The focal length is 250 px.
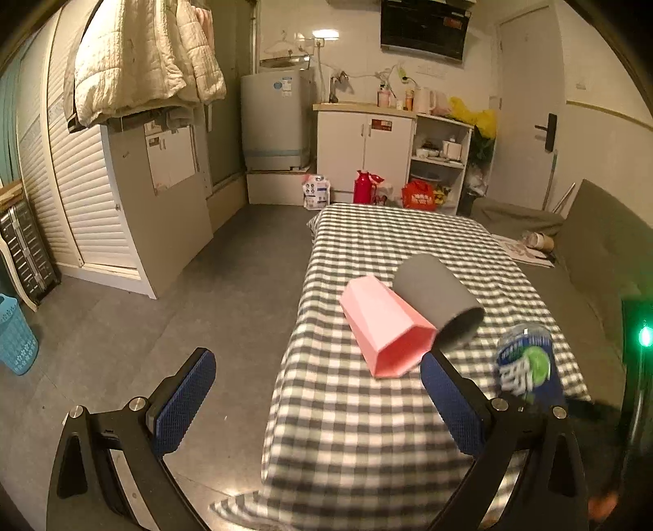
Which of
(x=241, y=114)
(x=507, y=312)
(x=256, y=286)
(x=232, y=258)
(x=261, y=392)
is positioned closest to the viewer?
(x=507, y=312)

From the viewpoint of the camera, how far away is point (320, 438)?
17.5 cm

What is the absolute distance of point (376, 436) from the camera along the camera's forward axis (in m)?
0.175

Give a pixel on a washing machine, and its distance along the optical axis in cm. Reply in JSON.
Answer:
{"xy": [278, 123], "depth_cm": 153.3}

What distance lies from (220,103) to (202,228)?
0.881 meters

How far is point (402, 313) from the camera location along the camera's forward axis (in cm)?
20.1

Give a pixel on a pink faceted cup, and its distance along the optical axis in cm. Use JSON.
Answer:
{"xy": [386, 327], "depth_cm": 19.6}

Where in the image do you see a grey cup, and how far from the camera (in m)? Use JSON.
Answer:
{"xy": [439, 300], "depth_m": 0.214}

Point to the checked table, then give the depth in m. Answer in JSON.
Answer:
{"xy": [408, 245], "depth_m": 0.418}

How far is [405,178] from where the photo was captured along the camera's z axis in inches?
67.65

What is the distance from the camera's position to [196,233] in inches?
51.32

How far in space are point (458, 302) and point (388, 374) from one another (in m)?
0.094

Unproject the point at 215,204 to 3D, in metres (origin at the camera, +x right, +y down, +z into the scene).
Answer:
(-0.667, -0.496, 1.502)

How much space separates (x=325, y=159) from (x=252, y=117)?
2.149ft

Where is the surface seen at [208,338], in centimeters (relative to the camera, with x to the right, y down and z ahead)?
(-40.6, 22.2, 86.5)

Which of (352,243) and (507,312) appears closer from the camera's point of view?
(507,312)

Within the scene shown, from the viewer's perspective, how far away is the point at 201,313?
3.176 ft

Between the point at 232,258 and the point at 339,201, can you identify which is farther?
the point at 339,201

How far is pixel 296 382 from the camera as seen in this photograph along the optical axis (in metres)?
0.217

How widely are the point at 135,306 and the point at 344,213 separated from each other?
1074 millimetres

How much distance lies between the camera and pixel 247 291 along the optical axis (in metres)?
1.088
